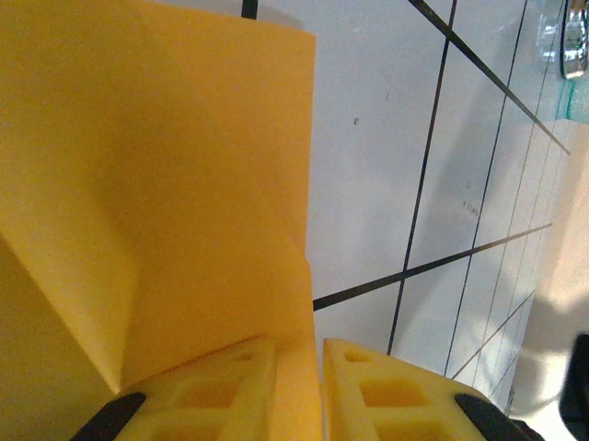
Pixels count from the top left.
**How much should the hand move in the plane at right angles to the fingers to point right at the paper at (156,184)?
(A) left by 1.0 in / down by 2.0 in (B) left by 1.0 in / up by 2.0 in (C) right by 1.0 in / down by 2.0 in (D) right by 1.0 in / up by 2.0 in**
(B) left by 1.0 in / up by 2.0 in

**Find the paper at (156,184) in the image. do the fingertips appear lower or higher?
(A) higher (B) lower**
(B) lower

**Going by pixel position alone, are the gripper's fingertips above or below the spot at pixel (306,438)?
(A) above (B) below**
(A) above

